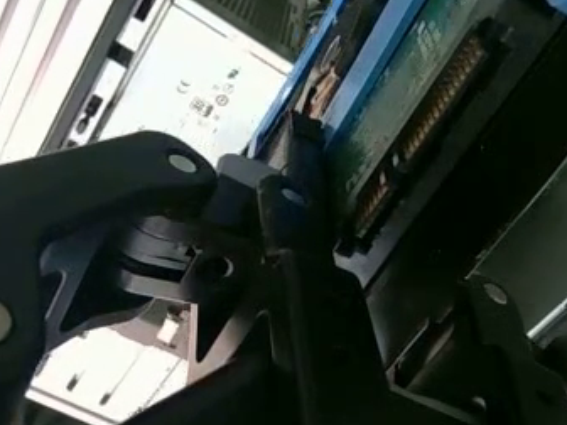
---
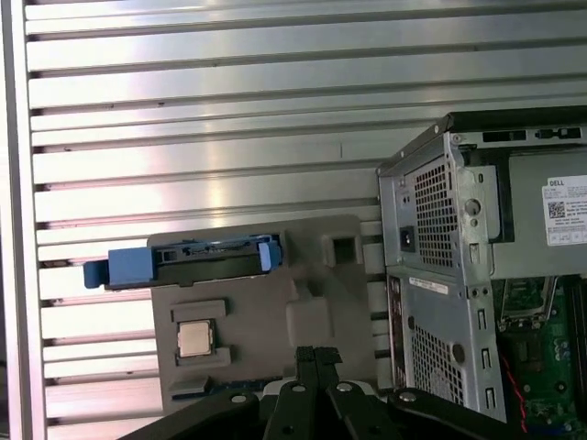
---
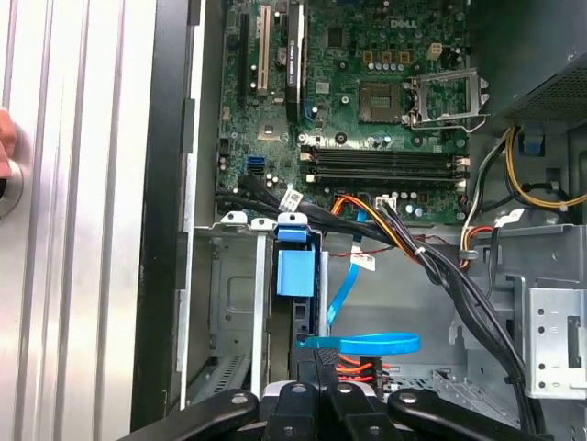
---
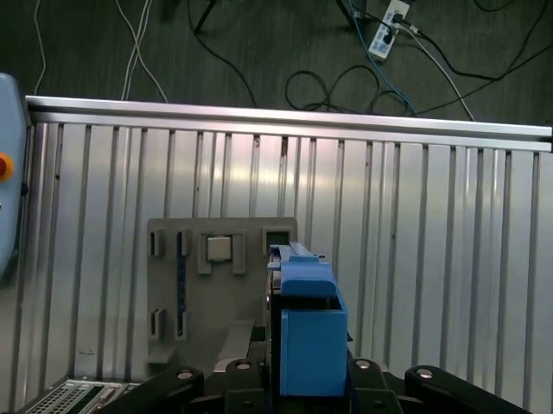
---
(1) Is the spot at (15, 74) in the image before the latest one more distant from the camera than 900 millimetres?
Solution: No
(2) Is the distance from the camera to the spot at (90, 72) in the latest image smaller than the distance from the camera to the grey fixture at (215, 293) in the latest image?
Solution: No
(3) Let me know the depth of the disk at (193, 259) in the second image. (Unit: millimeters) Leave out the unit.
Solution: 222
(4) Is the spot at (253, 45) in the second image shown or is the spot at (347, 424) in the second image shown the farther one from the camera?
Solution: spot at (253, 45) in the second image shown
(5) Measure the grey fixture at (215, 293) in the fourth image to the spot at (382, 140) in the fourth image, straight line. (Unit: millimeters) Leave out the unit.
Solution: 317
